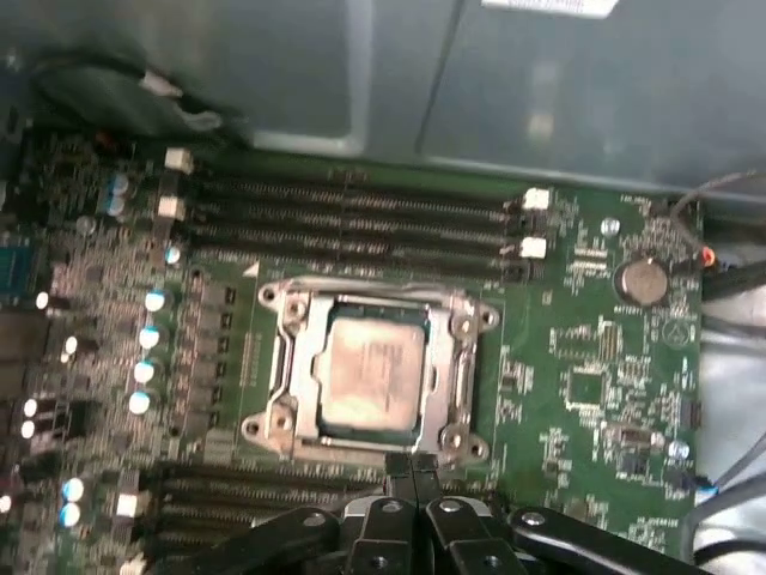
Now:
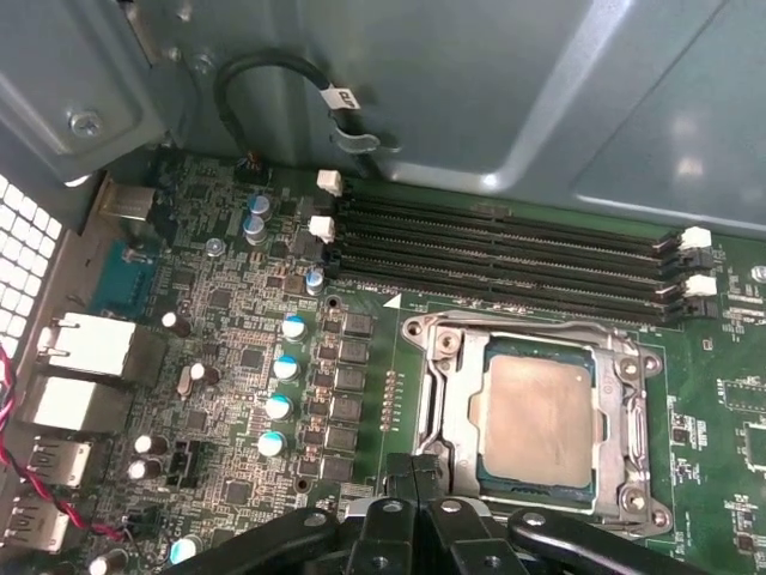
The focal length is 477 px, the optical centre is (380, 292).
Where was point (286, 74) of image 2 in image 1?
[99, 69]
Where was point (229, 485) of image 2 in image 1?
[113, 434]
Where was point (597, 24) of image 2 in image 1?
[358, 25]
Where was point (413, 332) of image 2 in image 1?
[270, 297]
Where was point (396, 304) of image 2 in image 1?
[255, 272]
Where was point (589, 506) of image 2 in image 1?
[413, 444]
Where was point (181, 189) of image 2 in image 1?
[49, 169]
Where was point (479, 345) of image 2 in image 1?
[323, 310]
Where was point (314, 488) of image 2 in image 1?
[184, 434]
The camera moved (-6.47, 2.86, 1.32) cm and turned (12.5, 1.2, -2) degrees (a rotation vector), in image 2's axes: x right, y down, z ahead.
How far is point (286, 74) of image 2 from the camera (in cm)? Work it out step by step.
In image 1: (99, 69)
Lens distortion: small
Corrected for the turn = (99, 69) rotated by (-12.5, -1.2, 2) degrees = (113, 175)
Shift in x = 113 - 286 = -173 px
Pixels from centre = 113 - 380 = -267 px
Depth = (focal length · move right - pixels from centre · move ahead) / shift = (477 · (-6.47) - (-267) · 1.32) / (-173) = (-3086.19 - (-352.44)) / (-173) = -2733.75 / (-173) = 15.8 cm
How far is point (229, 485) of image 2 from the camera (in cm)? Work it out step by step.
In image 1: (113, 434)
Lens distortion: small
Corrected for the turn = (113, 434) rotated by (-12.5, -1.2, 2) degrees = (66, 549)
Shift in x = 66 - 229 = -163 px
Pixels from centre = 66 - 380 = -314 px
Depth = (focal length · move right - pixels from centre · move ahead) / shift = (477 · (-6.47) - (-314) · 1.32) / (-163) = (-3086.19 - (-414.48)) / (-163) = -2671.71 / (-163) = 16.4 cm
